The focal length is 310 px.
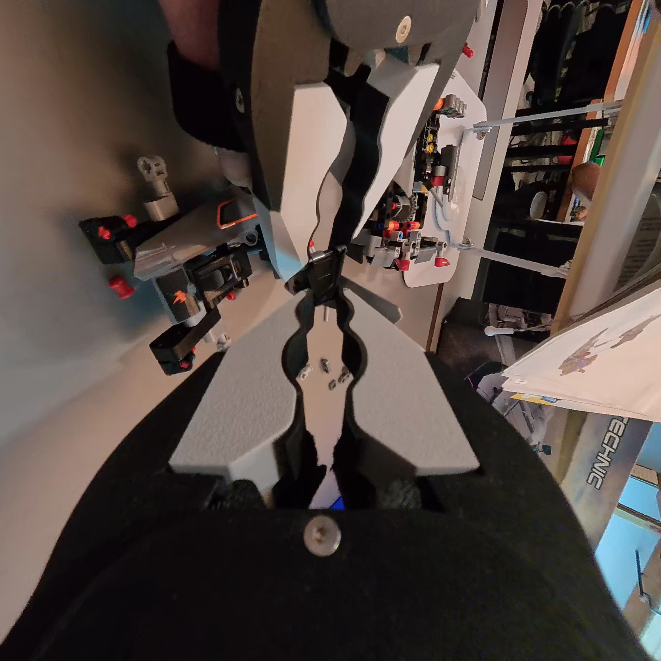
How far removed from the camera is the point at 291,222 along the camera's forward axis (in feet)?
0.41

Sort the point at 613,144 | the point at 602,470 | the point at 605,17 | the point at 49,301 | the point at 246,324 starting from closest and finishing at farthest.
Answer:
the point at 49,301 < the point at 246,324 < the point at 613,144 < the point at 602,470 < the point at 605,17

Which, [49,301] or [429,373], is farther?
[49,301]

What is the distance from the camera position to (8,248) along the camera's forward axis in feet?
0.37

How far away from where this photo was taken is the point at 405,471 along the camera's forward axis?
6.5cm

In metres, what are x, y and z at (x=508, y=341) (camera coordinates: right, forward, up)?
(0.259, 0.455, -0.015)

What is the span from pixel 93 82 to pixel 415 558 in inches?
7.24

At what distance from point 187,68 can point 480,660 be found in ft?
0.48

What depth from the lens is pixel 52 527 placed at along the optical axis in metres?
0.15

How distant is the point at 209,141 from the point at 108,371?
119 millimetres

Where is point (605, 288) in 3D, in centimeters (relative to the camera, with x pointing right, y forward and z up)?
(24.2, 27.6, 3.8)

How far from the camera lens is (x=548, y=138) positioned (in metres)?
2.50

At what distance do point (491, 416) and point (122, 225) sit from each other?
0.441 feet

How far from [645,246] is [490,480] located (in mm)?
303

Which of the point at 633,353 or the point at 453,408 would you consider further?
the point at 633,353

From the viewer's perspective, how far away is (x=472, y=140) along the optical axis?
0.39m

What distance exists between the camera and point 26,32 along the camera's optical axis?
0.10 metres

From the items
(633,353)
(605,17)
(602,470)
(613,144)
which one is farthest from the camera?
(605,17)

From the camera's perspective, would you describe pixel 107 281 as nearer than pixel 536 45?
Yes

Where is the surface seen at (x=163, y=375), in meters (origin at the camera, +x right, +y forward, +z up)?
(-0.095, 0.175, -0.025)

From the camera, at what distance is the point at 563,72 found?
154.9 centimetres

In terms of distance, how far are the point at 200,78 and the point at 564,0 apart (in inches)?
90.07

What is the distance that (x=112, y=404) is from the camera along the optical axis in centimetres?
15.9
